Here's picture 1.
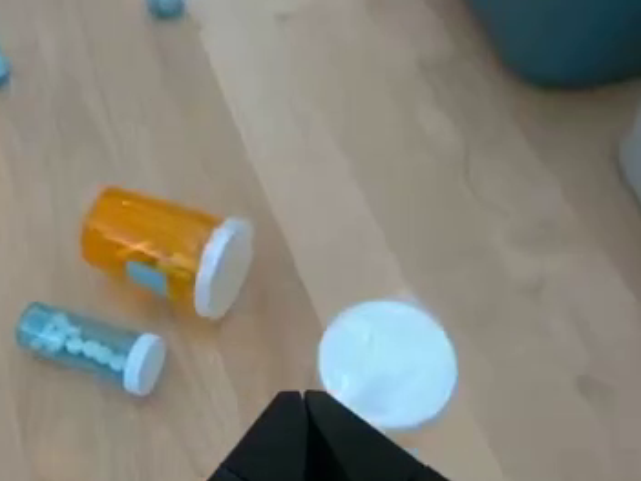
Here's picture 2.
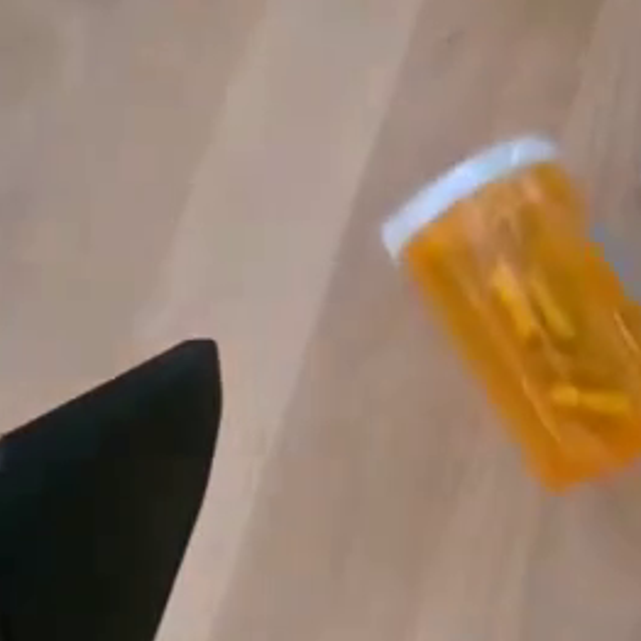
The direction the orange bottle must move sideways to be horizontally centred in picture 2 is left.
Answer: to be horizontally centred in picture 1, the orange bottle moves right.
